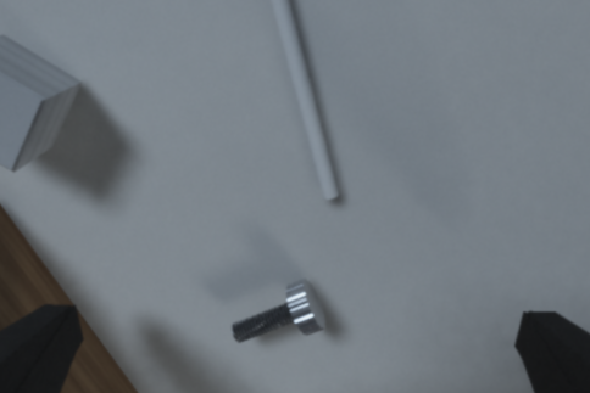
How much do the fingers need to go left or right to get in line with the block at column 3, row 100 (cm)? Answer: left: 5.9
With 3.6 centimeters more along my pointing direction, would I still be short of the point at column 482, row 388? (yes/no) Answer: No
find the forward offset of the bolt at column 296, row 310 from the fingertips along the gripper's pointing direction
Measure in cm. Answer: 0.7
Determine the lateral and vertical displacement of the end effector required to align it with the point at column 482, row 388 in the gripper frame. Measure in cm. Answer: right: 5.7, down: 3.9
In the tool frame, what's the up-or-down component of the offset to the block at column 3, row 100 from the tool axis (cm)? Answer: up: 5.4
